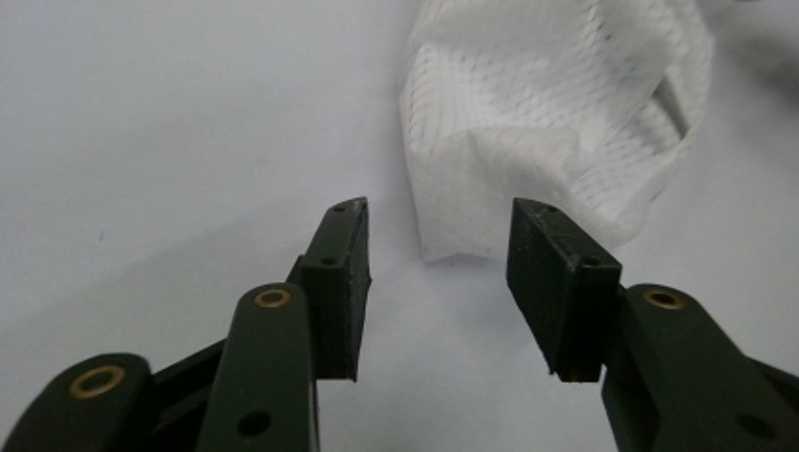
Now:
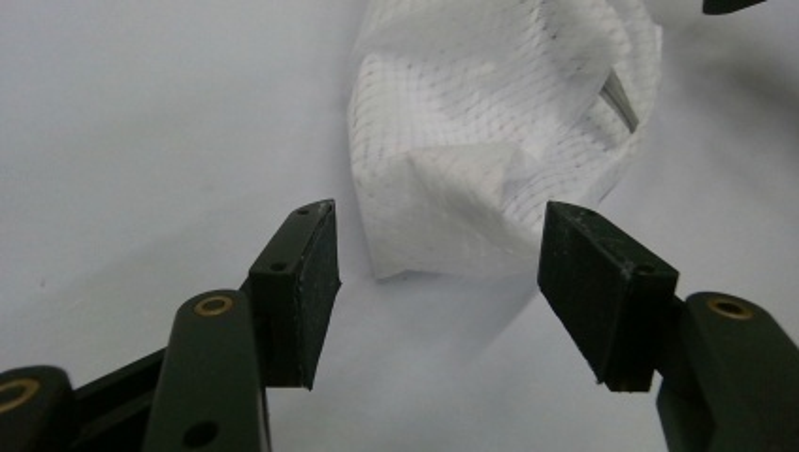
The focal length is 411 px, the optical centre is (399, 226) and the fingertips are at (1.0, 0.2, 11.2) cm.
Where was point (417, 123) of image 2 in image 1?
[470, 112]
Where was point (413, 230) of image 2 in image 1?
[467, 212]
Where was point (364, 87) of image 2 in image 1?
[420, 73]
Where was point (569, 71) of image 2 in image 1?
[622, 72]
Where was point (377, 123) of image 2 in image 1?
[434, 106]
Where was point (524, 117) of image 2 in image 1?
[573, 116]
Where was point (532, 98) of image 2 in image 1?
[582, 98]
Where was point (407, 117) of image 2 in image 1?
[461, 105]
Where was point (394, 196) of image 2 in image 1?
[452, 175]
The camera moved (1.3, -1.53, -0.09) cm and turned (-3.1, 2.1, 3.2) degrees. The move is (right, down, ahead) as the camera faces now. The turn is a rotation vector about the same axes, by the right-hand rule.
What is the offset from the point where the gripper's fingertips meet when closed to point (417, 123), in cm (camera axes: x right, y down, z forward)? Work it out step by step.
In image 1: (470, 112)
Lens distortion: small
With the camera's turn undone = (470, 112) rotated by (3.1, -2.1, -3.2) degrees = (448, 85)
Shift in y = 85 − 123 = -38 px
Pixels from centre = 85 − 226 = -141 px
Depth = (focal length × move down − pixels from centre × move ahead) ÷ shift = (411 × (-1.53) − (-141) × (-0.09)) ÷ (-38) = (-628.83 − 12.69) ÷ (-38) = -641.52 ÷ (-38) = 16.9 cm
Right of the camera = (x − centre x) × depth ÷ focal length = (417 − 399) × 16.9 ÷ 411 = 0.7 cm
Down from the camera = (y − centre y) × depth ÷ focal length = (123 − 226) × 16.9 ÷ 411 = -4.2 cm
Offset = (right, down, depth) − fingertips = (0.7, -4.2, 16.9) − (1.0, 0.2, 11.2) = (-0.3, -4.4, 5.7) cm
Between the fingers? no
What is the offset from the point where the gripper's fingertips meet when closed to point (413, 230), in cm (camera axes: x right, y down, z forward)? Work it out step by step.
In image 1: (467, 212)
Lens distortion: small
With the camera's turn undone = (467, 212) rotated by (3.1, -2.1, -3.2) degrees = (450, 186)
Shift in y = 186 − 230 = -44 px
Pixels from centre = 186 − 226 = -40 px
Depth = (focal length × move down − pixels from centre × move ahead) ÷ shift = (411 × (-1.53) − (-40) × (-0.09)) ÷ (-44) = (-628.83 − 3.6) ÷ (-44) = -632.43 ÷ (-44) = 14.4 cm
Right of the camera = (x − centre x) × depth ÷ focal length = (413 − 399) × 14.4 ÷ 411 = 0.5 cm
Down from the camera = (y − centre y) × depth ÷ focal length = (230 − 226) × 14.4 ÷ 411 = 0.1 cm
Offset = (right, down, depth) − fingertips = (0.5, 0.1, 14.4) − (1.0, 0.2, 11.2) = (-0.5, -0.1, 3.2) cm
Between the fingers? no
